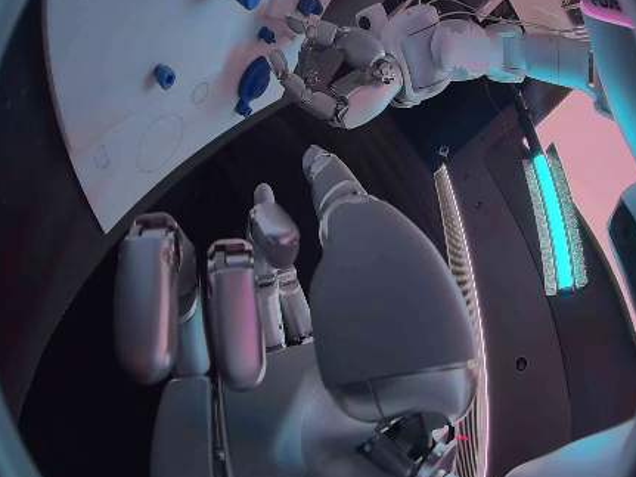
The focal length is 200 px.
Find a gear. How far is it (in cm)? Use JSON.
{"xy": [253, 80], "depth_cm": 24.2}
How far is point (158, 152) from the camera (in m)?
0.173
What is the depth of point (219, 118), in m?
0.250
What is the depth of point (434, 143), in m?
3.113
